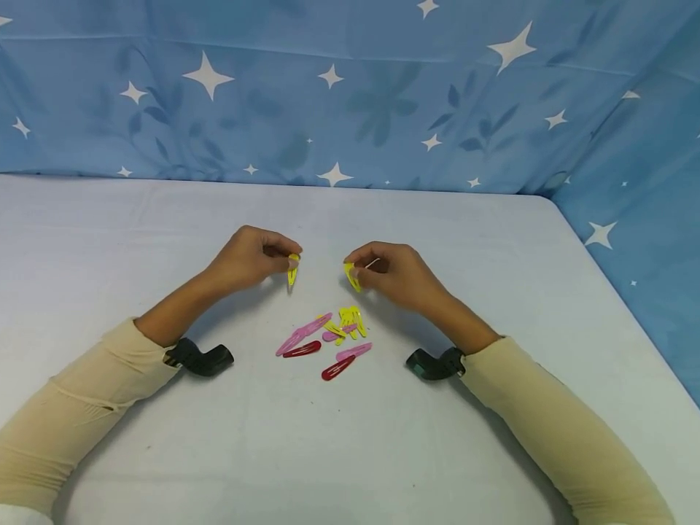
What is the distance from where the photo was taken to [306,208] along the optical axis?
581 mm

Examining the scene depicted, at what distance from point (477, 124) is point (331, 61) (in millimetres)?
250

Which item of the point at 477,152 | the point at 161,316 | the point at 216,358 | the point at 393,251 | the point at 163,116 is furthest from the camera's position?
the point at 477,152

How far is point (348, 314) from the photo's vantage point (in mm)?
446

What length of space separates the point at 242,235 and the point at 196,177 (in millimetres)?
263

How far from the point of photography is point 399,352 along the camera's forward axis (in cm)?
42.6

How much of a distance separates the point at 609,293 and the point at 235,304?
0.531 m

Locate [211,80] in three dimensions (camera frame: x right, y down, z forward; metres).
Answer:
(-0.180, -0.265, 0.430)

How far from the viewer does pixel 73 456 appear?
0.267 meters

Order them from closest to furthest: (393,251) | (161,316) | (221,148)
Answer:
(161,316) → (393,251) → (221,148)

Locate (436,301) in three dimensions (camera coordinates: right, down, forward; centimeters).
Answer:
(8.9, 4.6, 37.5)

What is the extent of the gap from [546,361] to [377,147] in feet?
1.316

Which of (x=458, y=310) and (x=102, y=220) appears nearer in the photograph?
(x=458, y=310)

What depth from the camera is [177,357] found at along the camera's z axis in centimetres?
33.2

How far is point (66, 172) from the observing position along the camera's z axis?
517 mm

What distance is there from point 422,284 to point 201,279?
236 mm

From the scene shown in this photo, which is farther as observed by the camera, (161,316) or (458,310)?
(458,310)

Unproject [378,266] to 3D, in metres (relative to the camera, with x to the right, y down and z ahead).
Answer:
(0.037, 0.006, 0.462)

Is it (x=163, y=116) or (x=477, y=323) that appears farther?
(x=163, y=116)

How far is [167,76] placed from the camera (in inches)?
16.65

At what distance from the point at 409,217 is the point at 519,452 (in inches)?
15.10

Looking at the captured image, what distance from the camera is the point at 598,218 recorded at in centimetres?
59.8

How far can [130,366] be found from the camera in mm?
289
